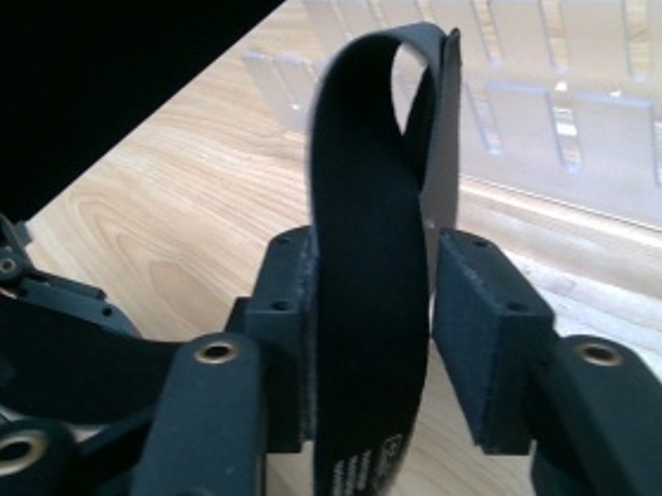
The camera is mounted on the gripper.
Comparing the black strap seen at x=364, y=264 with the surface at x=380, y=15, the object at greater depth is the surface at x=380, y=15.
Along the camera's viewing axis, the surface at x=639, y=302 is two hundred two millimetres out.
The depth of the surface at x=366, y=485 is ninety-six millimetres.
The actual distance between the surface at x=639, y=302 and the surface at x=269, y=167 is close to two hundred forty-eight millimetres.
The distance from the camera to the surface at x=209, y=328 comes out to two hundred ninety-two millimetres.
